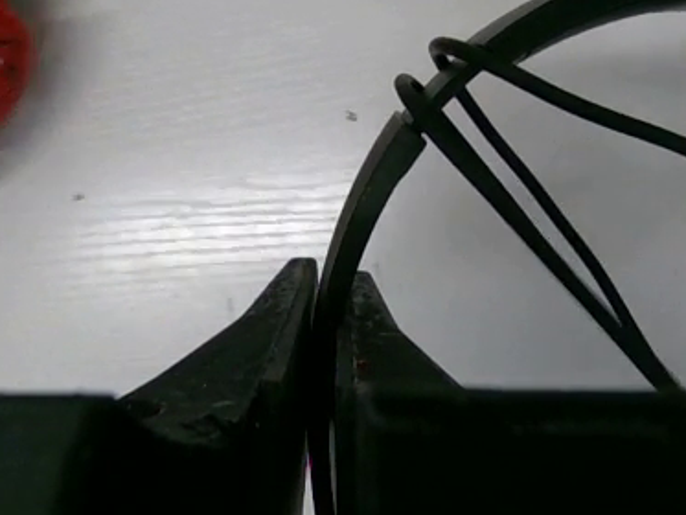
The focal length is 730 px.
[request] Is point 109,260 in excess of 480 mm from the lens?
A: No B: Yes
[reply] A
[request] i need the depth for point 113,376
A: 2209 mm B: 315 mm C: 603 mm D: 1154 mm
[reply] B
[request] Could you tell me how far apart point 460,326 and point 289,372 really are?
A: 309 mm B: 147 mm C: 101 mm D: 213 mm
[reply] D
